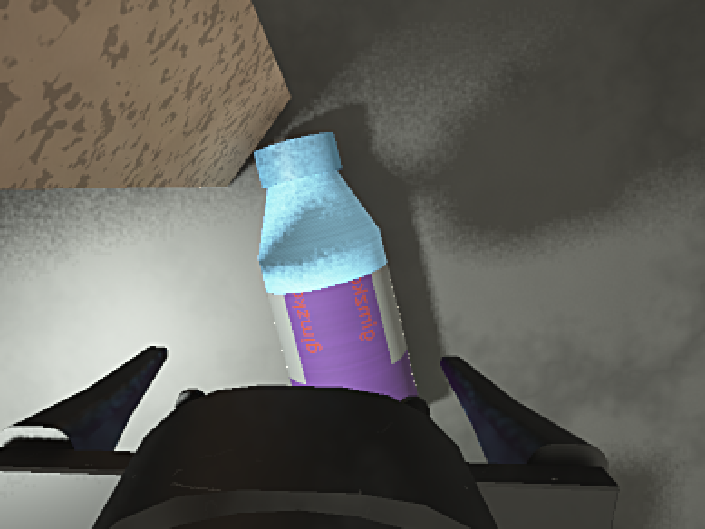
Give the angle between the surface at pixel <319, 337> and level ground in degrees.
16
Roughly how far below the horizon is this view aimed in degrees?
81
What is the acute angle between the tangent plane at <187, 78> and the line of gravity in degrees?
0
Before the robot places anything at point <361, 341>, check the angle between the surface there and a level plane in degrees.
18
